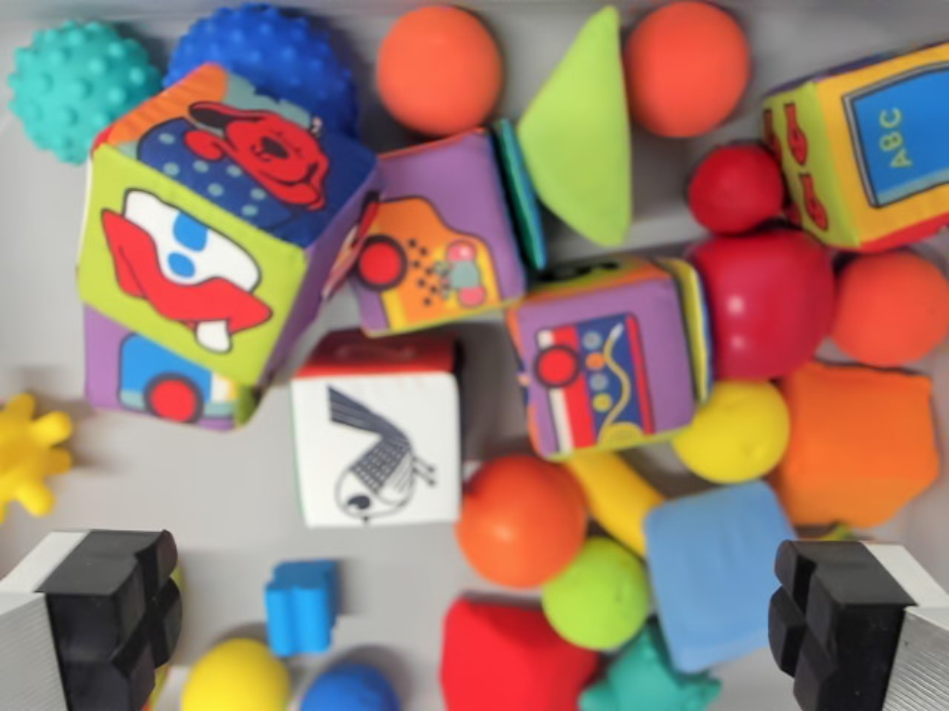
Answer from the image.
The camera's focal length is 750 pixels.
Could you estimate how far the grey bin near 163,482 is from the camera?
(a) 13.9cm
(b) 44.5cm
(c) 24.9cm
(b)
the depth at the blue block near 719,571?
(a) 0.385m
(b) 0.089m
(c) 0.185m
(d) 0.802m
(a)
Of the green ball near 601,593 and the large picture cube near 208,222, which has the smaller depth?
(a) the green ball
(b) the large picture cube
(b)
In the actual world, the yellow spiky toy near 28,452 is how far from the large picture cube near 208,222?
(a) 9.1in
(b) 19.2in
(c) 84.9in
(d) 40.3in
(a)
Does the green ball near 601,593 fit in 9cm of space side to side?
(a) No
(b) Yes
(b)
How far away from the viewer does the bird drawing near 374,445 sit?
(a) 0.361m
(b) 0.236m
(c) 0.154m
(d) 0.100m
(a)
